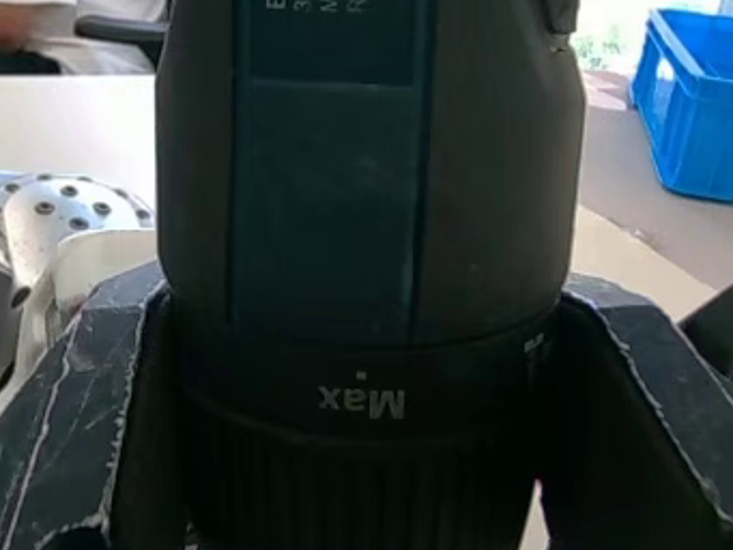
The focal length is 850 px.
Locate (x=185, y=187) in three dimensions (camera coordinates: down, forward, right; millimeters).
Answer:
(-7, 70, -15)

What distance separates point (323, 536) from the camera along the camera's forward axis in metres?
0.079

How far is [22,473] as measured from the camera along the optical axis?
2.39 inches

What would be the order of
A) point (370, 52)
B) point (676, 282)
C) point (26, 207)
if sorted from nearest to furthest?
point (370, 52) → point (26, 207) → point (676, 282)

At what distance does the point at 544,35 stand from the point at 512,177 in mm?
11

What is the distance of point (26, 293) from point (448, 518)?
17.3cm

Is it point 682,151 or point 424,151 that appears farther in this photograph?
point 682,151

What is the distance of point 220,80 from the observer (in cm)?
6.5

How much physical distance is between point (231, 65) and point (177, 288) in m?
0.022

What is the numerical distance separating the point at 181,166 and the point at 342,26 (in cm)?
1.8

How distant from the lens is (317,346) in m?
0.071

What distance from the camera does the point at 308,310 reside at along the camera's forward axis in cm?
7.0

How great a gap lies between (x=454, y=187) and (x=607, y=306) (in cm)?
2.1

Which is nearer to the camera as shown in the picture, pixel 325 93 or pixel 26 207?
pixel 325 93

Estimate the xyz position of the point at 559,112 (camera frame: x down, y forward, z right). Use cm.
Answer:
(-1.3, 6.8, 1.5)

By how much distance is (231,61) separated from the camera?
0.210ft

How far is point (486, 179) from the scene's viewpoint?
0.220ft

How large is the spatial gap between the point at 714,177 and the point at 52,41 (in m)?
1.066

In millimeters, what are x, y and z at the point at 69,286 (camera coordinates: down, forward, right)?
(3, 194, -70)

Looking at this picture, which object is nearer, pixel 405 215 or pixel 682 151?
pixel 405 215

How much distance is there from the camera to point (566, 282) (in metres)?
0.085

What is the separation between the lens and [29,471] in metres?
0.061

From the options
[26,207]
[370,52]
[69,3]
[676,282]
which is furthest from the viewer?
[69,3]
